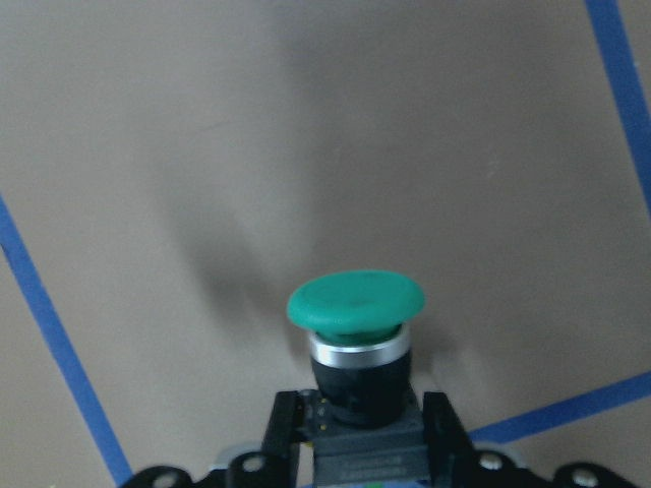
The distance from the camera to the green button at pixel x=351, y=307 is 14 centimeters.
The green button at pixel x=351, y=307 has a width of 4 centimeters.
